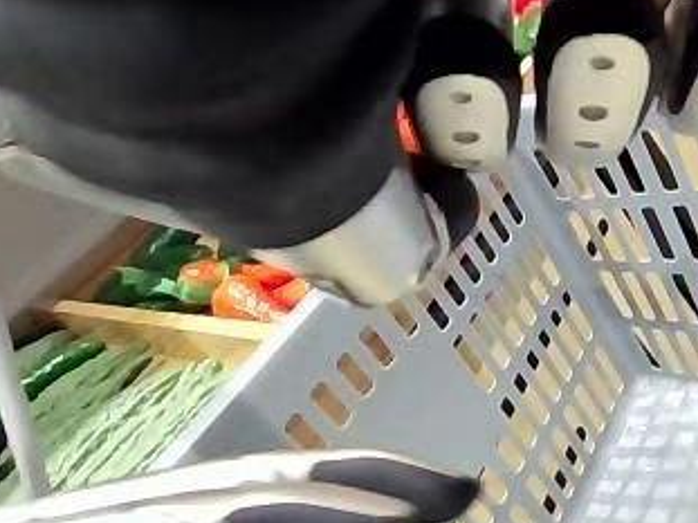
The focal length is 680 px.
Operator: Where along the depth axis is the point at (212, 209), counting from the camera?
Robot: roughly 8.0 cm
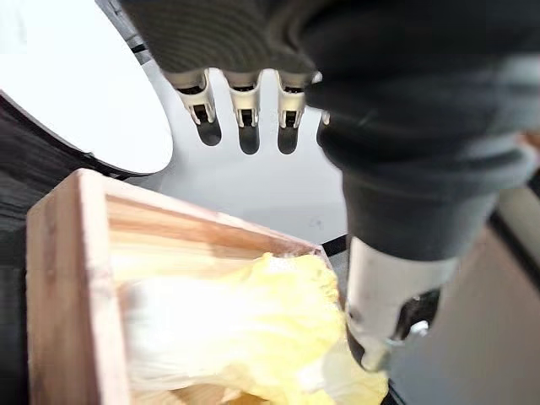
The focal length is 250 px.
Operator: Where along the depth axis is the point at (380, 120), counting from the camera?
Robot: roughly 5.6 cm
